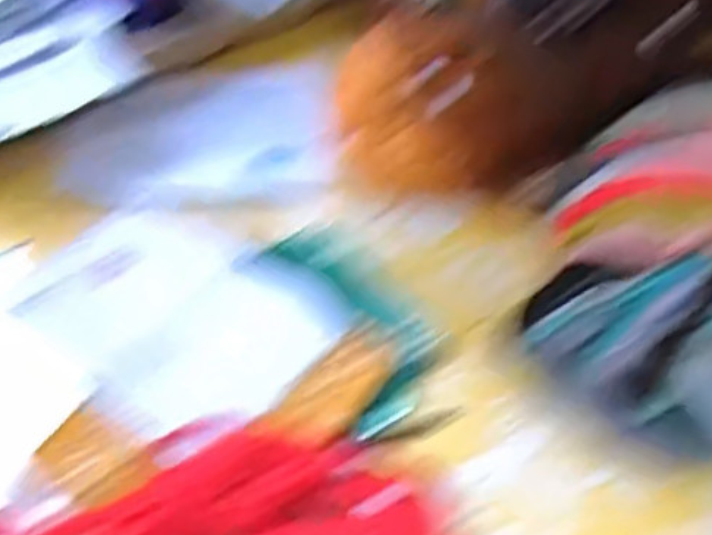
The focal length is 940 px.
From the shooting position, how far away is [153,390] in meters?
0.79

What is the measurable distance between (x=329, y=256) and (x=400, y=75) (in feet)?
0.69

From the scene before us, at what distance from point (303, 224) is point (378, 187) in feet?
0.28

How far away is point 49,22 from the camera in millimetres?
1023

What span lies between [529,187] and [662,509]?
35.0cm

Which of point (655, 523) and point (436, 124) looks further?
point (436, 124)

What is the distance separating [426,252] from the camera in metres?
0.93

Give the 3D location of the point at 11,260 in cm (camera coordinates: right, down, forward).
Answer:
(-32.7, -0.6, 87.2)

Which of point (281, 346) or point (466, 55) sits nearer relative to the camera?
point (281, 346)

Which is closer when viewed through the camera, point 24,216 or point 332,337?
point 332,337

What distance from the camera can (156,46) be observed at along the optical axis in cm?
105.6

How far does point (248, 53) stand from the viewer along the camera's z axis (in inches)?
43.79

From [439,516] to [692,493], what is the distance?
0.19 meters

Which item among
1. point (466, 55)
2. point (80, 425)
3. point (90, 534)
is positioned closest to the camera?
point (90, 534)

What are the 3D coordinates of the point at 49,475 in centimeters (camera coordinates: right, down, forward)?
(-23.9, 16.2, 72.6)

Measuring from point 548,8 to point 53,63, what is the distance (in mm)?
523

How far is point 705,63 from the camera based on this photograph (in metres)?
1.09

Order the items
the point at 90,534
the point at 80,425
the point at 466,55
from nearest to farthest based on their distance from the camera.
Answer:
the point at 90,534 → the point at 80,425 → the point at 466,55

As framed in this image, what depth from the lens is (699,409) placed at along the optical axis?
75.5 cm

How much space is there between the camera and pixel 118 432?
2.490 ft

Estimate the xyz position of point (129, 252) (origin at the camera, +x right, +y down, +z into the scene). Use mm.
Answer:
(-219, -15, 898)

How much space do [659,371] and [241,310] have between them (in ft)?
1.17

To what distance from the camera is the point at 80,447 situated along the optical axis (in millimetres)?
746
